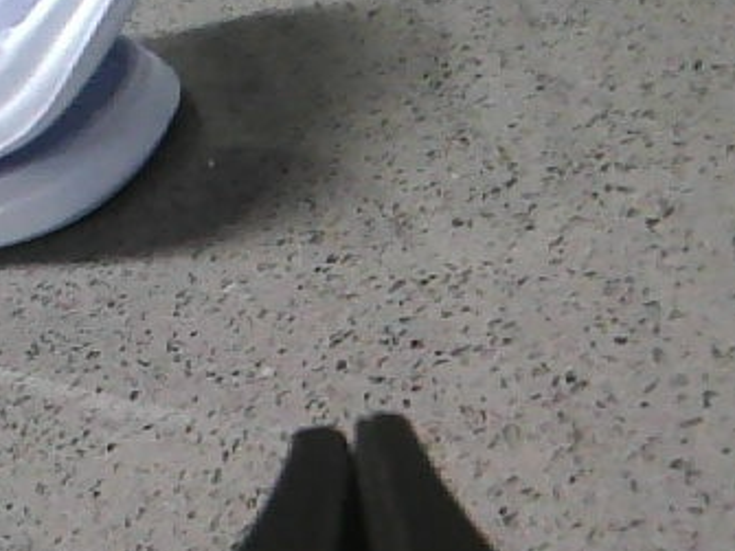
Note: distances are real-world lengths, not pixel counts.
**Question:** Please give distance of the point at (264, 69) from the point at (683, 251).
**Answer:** 156 mm.

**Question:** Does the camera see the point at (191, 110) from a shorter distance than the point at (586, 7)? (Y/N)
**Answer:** N.

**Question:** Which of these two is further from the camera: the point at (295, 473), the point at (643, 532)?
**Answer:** The point at (643, 532).

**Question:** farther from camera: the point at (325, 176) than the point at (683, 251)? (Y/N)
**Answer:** Y.

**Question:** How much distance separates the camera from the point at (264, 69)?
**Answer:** 325 mm.

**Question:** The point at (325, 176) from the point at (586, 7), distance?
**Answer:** 82 mm.

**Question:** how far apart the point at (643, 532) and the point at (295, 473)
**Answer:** 99 mm.

